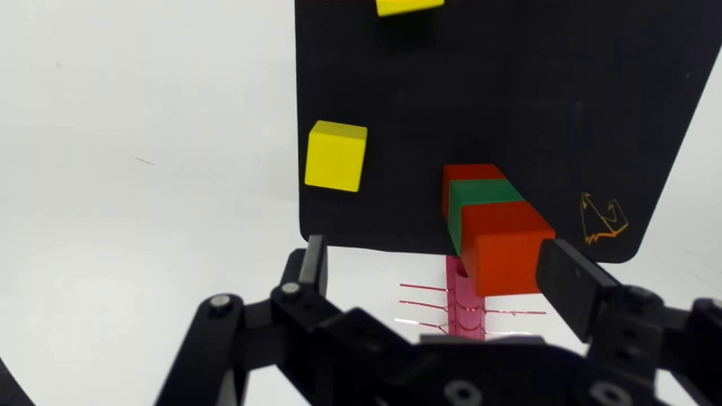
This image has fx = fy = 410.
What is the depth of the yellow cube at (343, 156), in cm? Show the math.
Real size ≈ 4.8 cm
Endpoints: (307, 151), (363, 160)
Apparent size = sqrt((363 - 307)^2 + (160 - 151)^2) = 57 px
Distance = focal length * real size / apparent size = 410 * 4.8 / 57 = 34.5 cm
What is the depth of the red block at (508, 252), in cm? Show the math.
Real size ≈ 6.5 cm
Endpoints: (505, 203), (511, 294)
Apparent size = sqrt((511 - 505)^2 + (294 - 203)^2) = 91 px
Distance = focal length * real size / apparent size = 410 * 6.5 / 91 = 29.3 cm
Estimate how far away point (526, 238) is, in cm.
26.5
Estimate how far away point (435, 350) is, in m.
0.088
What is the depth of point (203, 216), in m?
0.446
